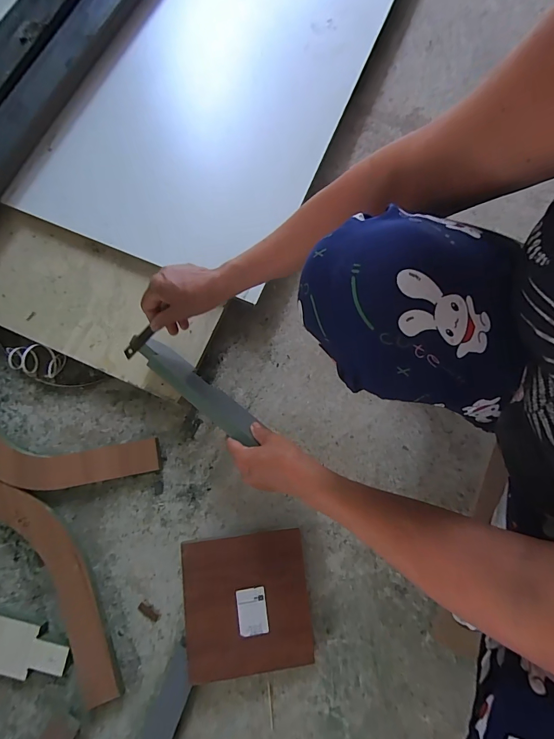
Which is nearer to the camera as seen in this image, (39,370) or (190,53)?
(39,370)

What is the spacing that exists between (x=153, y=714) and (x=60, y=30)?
1.070 m

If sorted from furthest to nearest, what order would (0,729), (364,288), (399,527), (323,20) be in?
1. (323,20)
2. (0,729)
3. (399,527)
4. (364,288)

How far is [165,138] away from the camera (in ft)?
2.210

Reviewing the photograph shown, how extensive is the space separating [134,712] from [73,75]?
0.972 meters

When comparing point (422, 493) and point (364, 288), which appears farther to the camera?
point (422, 493)

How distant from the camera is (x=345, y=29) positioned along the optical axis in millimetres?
668

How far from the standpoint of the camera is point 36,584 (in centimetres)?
53.8

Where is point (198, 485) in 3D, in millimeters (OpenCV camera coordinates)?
(-124, 181, 576)

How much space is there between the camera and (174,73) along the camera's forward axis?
648 millimetres

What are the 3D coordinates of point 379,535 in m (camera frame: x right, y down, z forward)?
(0.092, 0.148, 0.333)

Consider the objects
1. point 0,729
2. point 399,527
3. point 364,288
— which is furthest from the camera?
point 0,729

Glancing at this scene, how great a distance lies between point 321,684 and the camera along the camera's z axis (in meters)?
0.523

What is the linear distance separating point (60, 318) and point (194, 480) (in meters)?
0.335

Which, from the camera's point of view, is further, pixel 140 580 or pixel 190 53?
pixel 190 53

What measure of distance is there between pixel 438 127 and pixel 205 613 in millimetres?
610

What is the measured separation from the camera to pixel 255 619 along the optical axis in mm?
517

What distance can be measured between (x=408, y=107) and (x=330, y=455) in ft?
2.163

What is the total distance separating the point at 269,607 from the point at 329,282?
488 mm

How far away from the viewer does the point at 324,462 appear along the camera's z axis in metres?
0.587

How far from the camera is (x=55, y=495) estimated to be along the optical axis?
55.7cm

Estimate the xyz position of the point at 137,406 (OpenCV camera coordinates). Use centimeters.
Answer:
(-22.8, 6.0, 59.5)

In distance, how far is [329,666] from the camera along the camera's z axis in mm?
528
